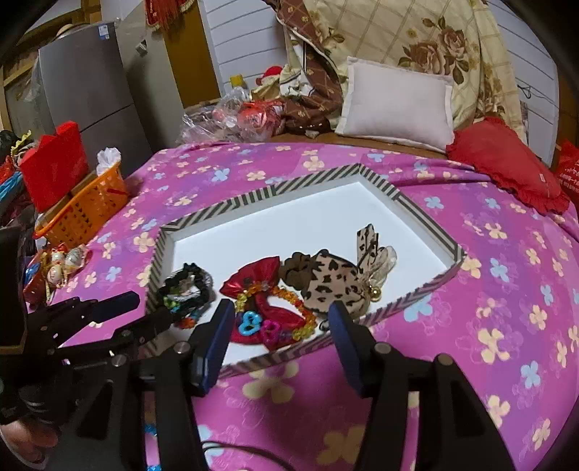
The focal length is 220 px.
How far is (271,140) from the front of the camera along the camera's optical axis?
2.367 ft

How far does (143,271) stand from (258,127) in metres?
0.634

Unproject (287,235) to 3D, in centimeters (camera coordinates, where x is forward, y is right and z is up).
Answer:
(28.3, 1.0, 1.5)

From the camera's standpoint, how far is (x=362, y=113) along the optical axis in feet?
1.939

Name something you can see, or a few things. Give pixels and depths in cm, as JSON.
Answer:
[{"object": "striped tray", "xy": [416, 214], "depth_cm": 23.4}, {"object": "red bow", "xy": [260, 308], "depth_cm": 19.7}, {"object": "leopard scrunchie", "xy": [333, 279], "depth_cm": 15.7}]

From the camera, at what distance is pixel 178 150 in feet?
2.305

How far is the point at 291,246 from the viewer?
0.878 ft

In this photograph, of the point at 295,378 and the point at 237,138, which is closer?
the point at 295,378

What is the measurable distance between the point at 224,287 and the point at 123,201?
481 mm

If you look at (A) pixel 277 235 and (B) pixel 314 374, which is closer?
(B) pixel 314 374

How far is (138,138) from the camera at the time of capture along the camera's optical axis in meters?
1.063

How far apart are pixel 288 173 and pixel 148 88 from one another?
62.30 inches

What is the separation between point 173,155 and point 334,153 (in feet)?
1.853

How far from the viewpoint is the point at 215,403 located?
5.99 inches

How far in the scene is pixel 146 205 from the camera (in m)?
0.457

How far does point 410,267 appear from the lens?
0.705 feet

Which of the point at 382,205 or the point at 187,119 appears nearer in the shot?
the point at 382,205

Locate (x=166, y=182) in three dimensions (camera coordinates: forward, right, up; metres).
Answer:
(0.524, -0.306, 0.177)
